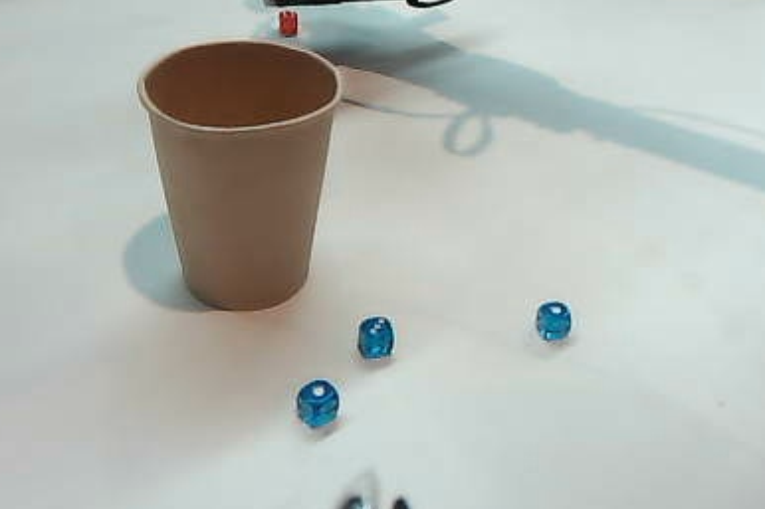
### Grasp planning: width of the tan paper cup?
Around 60 mm, I'd say.

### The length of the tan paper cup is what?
That's around 112 mm.

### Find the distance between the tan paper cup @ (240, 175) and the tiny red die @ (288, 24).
The distance is about 299 mm.

